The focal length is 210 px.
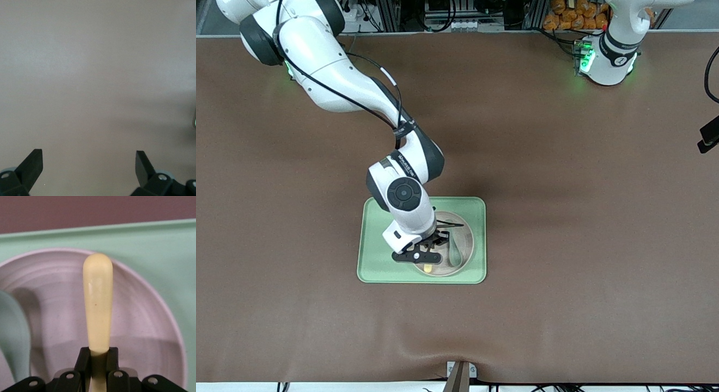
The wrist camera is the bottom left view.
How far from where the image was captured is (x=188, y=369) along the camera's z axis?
7.20 inches

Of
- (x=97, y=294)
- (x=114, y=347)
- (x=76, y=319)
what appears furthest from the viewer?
(x=76, y=319)

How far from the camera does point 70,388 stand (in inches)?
4.32

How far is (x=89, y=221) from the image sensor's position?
0.184 metres

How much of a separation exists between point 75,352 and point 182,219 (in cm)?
15.2

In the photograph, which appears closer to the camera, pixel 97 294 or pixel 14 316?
pixel 97 294

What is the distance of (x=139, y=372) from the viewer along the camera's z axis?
0.185 metres

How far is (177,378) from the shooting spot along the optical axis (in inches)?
6.52

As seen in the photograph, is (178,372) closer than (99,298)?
No

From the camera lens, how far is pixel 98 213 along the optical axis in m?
0.183

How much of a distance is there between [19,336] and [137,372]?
10.7 centimetres

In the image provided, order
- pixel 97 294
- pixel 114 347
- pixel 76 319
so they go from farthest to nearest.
pixel 76 319, pixel 114 347, pixel 97 294

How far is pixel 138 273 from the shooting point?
0.180m

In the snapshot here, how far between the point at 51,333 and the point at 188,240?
0.480ft

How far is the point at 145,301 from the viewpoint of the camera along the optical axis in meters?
0.177

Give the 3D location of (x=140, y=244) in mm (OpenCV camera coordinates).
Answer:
(37, -43, 178)

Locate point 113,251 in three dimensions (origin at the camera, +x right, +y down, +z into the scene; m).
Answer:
(0.014, -0.038, 0.180)

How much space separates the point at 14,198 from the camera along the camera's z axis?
19.0 centimetres

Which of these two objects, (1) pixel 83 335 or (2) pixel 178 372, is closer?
(2) pixel 178 372

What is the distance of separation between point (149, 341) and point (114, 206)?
12.4cm

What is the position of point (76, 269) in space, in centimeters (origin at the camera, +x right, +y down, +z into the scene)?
(-1.8, -2.1, 18.1)

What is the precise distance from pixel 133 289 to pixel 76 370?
0.081 meters

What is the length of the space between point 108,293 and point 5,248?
11.7 cm
